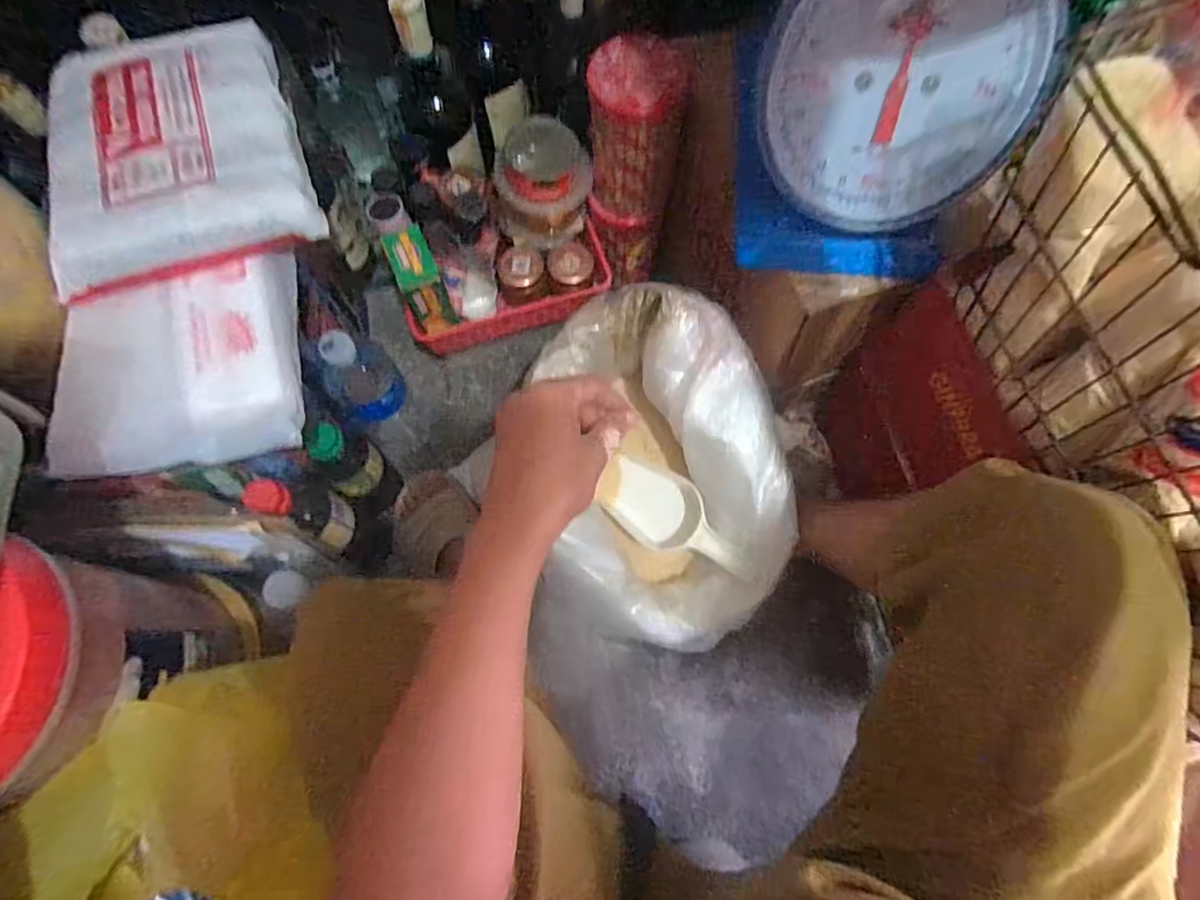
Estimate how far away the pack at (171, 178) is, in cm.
48.0
